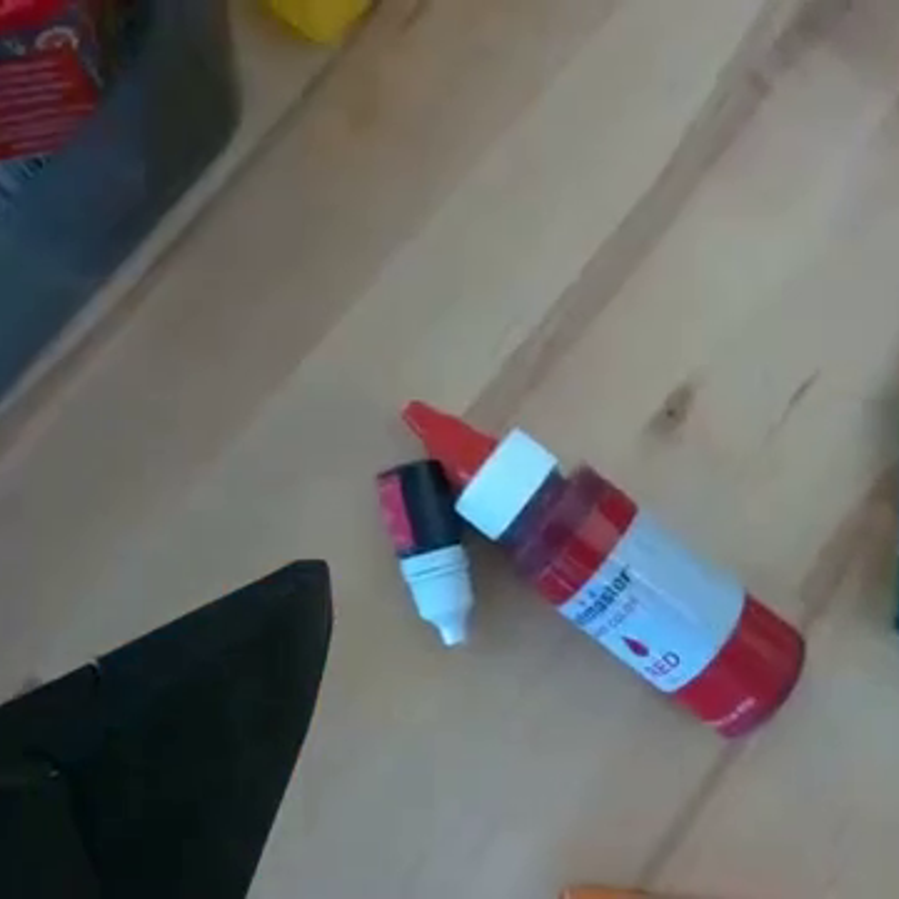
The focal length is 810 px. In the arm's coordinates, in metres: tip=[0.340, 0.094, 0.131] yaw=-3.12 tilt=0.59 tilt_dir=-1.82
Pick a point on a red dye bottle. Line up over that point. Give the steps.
Red dye bottle: at (655, 603)
Where the gripper would land: (511, 618)
Error right in the picture ≈ 0.032 m
Error up in the picture ≈ 0.003 m
Picture right, in the arm's axes = (cos(yaw), sin(yaw)) = (cos(-3.12), sin(-3.12)) = (-1.000, -0.022)
Picture up, in the arm's axes = (-sin(yaw), cos(yaw)) = (0.022, -1.000)
Move = error right × picture right + error up × picture up = 0.032 × (-1.000, -0.022) + 0.003 × (0.022, -1.000) = (-0.032, -0.004) m
Goal = tip + move = (0.340, 0.094) + (-0.032, -0.004) = (0.308, 0.090) m
Distance to move = √((-0.032)² + (-0.004)²) = 0.032 m
Lined up before moving (within 0.02 m)? 0.032 ≥ 0.02, so no
